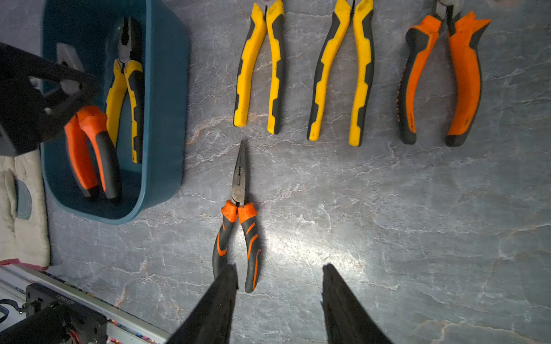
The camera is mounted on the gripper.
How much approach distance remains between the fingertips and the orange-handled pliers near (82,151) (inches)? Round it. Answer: 5
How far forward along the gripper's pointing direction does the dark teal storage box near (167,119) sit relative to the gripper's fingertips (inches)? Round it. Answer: 6
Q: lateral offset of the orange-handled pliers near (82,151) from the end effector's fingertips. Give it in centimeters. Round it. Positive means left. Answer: 22
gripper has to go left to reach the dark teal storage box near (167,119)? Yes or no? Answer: yes
